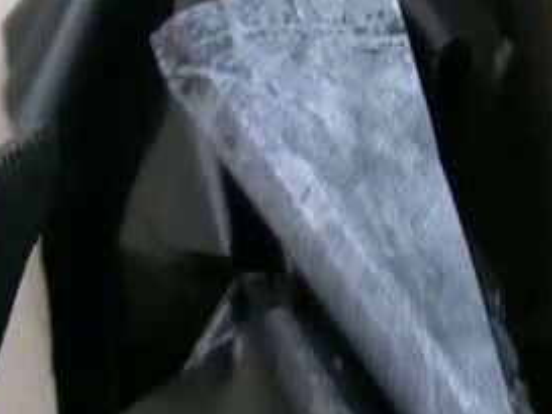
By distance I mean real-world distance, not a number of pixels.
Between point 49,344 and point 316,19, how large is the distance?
0.183m

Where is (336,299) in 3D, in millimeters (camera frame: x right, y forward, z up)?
(12, 128, -13)

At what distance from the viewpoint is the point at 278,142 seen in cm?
13.7

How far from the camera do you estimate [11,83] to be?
0.231m

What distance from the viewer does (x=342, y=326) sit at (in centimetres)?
12.9

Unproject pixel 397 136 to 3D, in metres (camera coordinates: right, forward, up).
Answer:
(0.025, 0.137, 0.011)

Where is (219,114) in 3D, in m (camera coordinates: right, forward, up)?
(-0.012, 0.142, 0.015)

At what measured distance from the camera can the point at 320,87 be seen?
0.140m

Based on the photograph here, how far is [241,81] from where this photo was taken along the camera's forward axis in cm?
14.2

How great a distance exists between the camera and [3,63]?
0.261 metres

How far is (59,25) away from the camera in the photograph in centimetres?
22.9

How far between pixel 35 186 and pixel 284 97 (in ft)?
0.172

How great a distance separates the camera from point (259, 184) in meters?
0.137

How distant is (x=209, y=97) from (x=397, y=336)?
0.183 feet

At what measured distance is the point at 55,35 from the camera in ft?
0.747
